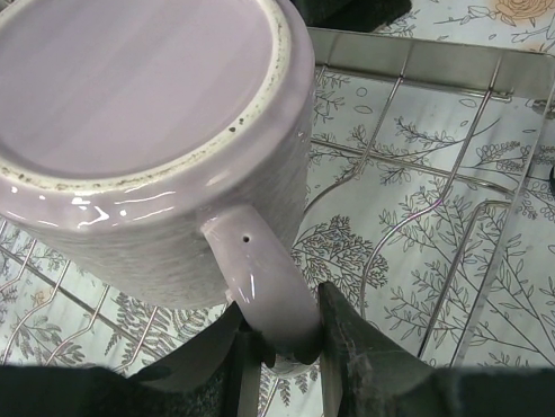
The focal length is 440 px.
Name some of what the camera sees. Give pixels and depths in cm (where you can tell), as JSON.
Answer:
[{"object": "rack wires", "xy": [437, 174]}, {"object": "mug", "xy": [122, 85], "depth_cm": 12.1}]

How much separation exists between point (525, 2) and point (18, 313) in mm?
394

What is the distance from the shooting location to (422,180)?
8.77 inches

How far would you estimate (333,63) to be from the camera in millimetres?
269

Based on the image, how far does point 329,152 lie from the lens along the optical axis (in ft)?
0.830

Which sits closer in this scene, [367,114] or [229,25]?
[229,25]

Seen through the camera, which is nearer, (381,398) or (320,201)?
(381,398)

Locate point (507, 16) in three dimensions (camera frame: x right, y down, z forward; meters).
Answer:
(0.118, -0.099, 0.227)

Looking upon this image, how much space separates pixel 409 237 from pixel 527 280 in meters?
0.056

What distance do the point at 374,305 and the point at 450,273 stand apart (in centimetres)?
4.0

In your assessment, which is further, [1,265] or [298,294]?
[1,265]

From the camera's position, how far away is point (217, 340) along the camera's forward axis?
0.093m

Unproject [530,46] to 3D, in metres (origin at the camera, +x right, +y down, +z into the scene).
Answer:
(0.125, -0.080, 0.216)

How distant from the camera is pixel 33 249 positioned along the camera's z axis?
355 millimetres

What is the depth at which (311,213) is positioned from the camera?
0.248m

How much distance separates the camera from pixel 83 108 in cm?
11.7

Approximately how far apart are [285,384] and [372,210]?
0.336 feet

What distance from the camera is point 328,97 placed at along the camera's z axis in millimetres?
264
